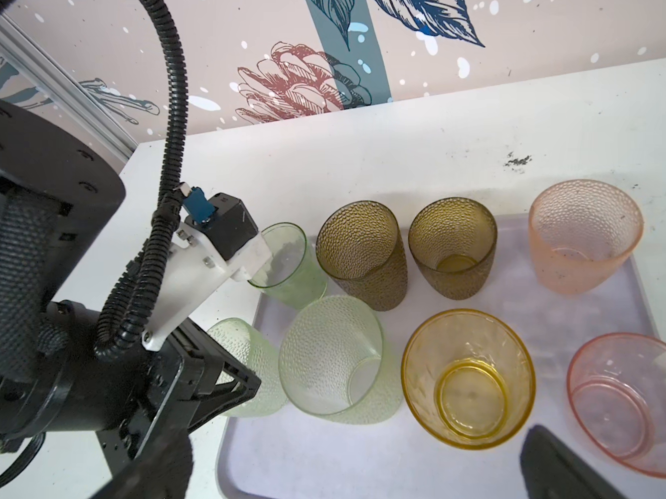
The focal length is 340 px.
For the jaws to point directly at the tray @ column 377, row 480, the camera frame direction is down.
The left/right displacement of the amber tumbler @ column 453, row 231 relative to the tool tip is 10cm right.
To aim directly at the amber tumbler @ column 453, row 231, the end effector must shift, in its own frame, down.
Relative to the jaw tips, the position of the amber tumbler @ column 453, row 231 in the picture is higher.
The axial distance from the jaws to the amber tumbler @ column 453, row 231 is 24cm.
